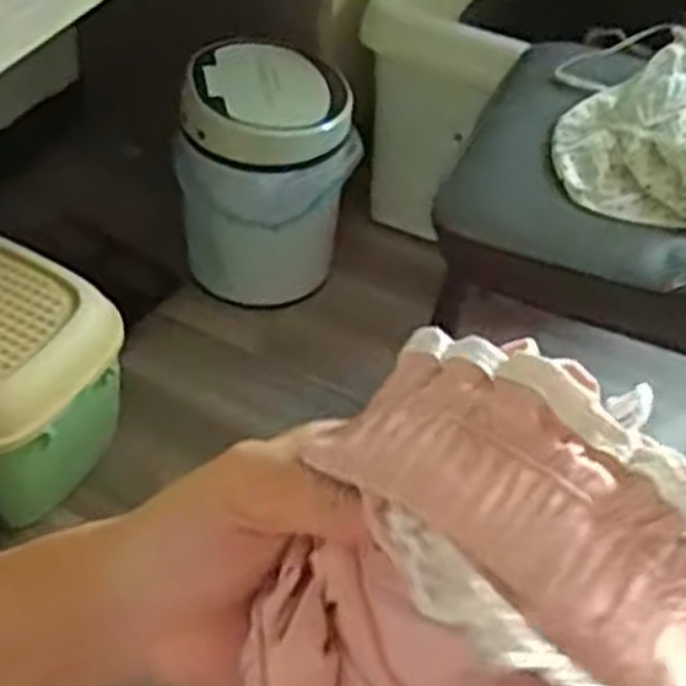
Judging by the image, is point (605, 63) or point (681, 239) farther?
point (605, 63)

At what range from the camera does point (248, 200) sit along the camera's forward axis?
1374 mm

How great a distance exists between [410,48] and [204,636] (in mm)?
1255

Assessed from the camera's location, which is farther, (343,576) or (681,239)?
(681,239)

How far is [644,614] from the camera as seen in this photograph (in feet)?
0.771

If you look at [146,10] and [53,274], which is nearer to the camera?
[53,274]

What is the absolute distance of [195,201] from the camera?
1.406 metres

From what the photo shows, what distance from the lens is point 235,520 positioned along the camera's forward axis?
260mm

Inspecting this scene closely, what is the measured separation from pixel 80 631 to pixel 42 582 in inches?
0.77

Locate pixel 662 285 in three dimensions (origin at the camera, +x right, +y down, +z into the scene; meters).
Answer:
(0.311, -0.055, 0.981)

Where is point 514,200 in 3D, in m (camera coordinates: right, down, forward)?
(0.182, -0.150, 1.063)

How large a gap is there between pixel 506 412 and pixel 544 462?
16mm

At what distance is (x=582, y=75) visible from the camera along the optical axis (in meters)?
1.181

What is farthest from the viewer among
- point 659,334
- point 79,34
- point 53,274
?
point 79,34

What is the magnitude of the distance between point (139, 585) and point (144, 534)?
0.015 metres

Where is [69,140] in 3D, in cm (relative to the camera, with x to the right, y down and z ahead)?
(-47.7, -35.1, 168.9)

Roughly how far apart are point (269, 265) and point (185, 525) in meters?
1.249

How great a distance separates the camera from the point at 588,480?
0.796 ft

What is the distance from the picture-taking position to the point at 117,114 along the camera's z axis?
5.503 ft

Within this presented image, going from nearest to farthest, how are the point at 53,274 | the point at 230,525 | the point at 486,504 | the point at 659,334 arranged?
the point at 486,504
the point at 230,525
the point at 659,334
the point at 53,274

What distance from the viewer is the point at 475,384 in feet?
0.844

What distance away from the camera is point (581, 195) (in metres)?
1.048

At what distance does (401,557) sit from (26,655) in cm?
12.4
